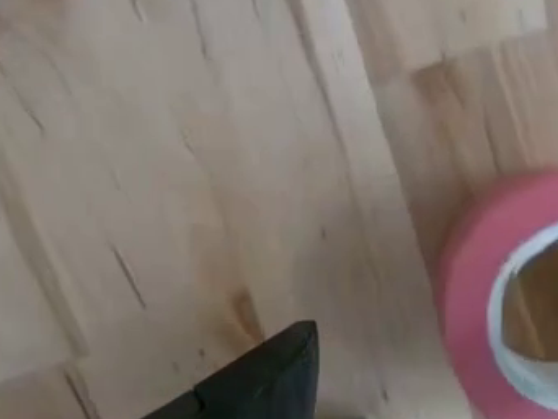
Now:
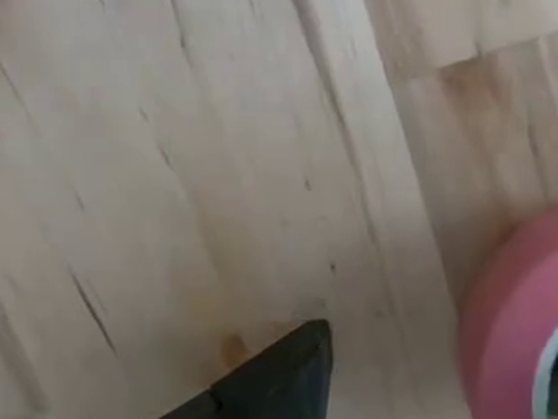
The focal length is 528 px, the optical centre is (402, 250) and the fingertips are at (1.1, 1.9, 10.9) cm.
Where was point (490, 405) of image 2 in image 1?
[455, 337]
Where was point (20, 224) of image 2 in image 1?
[69, 199]
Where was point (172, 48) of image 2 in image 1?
[195, 57]
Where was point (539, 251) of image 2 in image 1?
[488, 207]
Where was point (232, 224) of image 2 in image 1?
[242, 200]
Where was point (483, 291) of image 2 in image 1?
[448, 248]
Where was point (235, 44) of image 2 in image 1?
[247, 54]
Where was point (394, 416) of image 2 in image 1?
[376, 363]
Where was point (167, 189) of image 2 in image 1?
[188, 172]
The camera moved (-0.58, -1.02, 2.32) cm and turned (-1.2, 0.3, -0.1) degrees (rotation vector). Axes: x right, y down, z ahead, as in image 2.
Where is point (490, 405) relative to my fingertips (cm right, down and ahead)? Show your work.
Same point in image 1: (455, 337)
Lens distortion: small
Corrected for the turn = (455, 337) rotated by (1.2, -0.3, 0.1) degrees = (452, 326)
Shift in y = 326 - 405 = -79 px
Pixels from centre = 326 - 250 = 76 px
Depth = (focal length * move down - pixels from centre * move ahead) / shift = (528 * (-1.02) - 76 * 2.32) / (-79) = (-538.56 - 176.32) / (-79) = -714.88 / (-79) = 9.0 cm
Right of the camera = (x - centre x) * depth / focal length = (490 - 402) * 9.0 / 528 = 1.5 cm
Down from the camera = (y - centre y) * depth / focal length = (405 - 250) * 9.0 / 528 = 2.6 cm
From the fingertips = (right, down, depth) - fingertips = (1.5, 2.6, 9.0) - (1.1, 1.9, 10.9) = (0.4, 0.7, -1.9) cm
If I closed now, would that point be between the fingertips? yes
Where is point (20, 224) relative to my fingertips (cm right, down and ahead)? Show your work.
Same point in image 1: (69, 199)
Lens distortion: small
Corrected for the turn = (69, 199) rotated by (1.2, -0.3, 0.1) degrees = (64, 187)
Shift in x = 64 - 20 = 44 px
Pixels from centre = 64 - 402 = -338 px
Depth = (focal length * move right - pixels from centre * move ahead) / shift = (528 * (-0.58) - (-338) * 2.32) / 44 = (-306.24 - (-784.16)) / 44 = 477.92 / 44 = 10.9 cm
Right of the camera = (x - centre x) * depth / focal length = (20 - 402) * 10.9 / 528 = -7.9 cm
Down from the camera = (y - centre y) * depth / focal length = (224 - 250) * 10.9 / 528 = -0.5 cm
From the fingertips = (right, down, depth) - fingertips = (-7.9, -0.5, 10.9) - (1.1, 1.9, 10.9) = (-9.0, -2.4, 0.0) cm
If I closed now, would that point be between the fingertips? no
